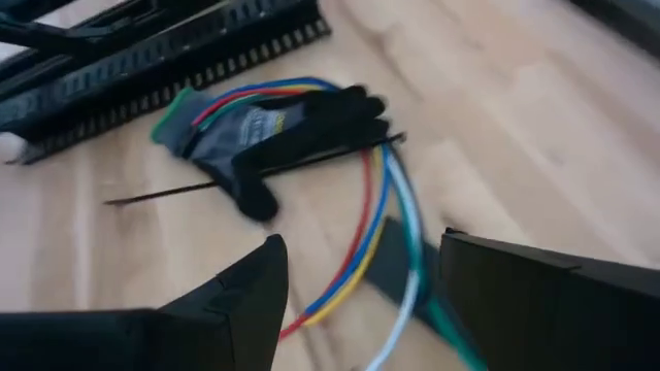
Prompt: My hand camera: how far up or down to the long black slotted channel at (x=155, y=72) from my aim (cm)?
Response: 4.6 up

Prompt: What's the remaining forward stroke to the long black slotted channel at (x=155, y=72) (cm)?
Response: 28.9

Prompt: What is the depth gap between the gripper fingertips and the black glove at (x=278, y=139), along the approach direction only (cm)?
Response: 19.6

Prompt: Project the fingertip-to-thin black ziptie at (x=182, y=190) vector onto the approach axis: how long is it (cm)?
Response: 20.6

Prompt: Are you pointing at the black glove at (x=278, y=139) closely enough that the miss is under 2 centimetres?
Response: No.

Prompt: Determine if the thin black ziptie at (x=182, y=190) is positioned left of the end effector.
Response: Yes.

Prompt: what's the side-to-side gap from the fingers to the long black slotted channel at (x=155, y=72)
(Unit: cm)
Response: 20.5 left

